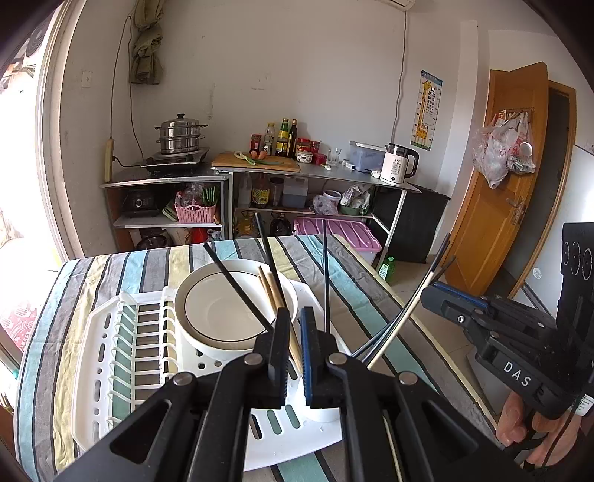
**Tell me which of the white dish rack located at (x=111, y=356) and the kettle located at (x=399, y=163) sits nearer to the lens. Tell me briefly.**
The white dish rack is in front.

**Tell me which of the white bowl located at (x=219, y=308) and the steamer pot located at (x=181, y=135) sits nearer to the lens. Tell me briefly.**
The white bowl is in front.

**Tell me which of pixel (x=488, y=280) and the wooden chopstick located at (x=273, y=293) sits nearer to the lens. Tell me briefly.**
The wooden chopstick located at (x=273, y=293) is in front.

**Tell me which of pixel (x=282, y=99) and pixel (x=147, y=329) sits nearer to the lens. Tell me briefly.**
Pixel (x=147, y=329) is in front.

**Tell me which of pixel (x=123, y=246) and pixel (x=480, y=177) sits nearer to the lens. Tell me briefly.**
Pixel (x=123, y=246) is in front.

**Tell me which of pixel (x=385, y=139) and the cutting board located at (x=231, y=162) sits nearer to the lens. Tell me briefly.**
The cutting board located at (x=231, y=162) is in front.

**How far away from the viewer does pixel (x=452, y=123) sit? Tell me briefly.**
Roughly 138.6 centimeters from the viewpoint.

